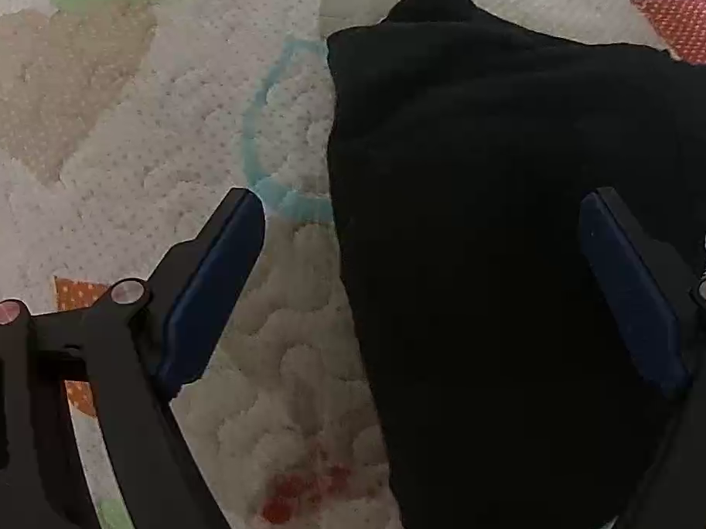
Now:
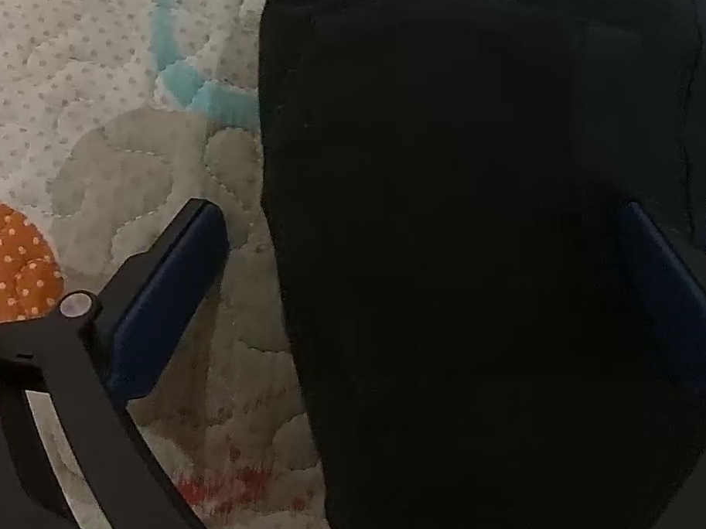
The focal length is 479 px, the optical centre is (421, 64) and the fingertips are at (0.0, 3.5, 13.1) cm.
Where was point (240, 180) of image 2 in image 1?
[322, 262]
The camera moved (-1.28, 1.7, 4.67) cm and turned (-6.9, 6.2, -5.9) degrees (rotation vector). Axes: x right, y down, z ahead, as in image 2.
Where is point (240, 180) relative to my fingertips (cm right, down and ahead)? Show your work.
In image 1: (322, 262)
Lens distortion: large, but it has little effect on this depth
Without the rotation = (322, 262) rotated by (6.9, -6.2, 5.9) degrees = (255, 189)
Disparity in x = 255 - 240 = 15 px
Pixels from centre = 255 - 421 = -166 px
Depth = (focal length * move right - pixels from centre * move ahead) / disparity = (479 * (-1.28) - (-166) * 4.67) / 15 = (-613.12 - (-775.22)) / 15 = 162.1 / 15 = 10.8 cm
Right of the camera: about -4.4 cm
Down from the camera: about 2.8 cm
Offset = (right, down, depth) - fingertips = (-4.4, 2.8, 10.8) - (0.0, 3.5, 13.1) = (-4.4, -0.7, -2.3) cm
Between the fingers? maybe
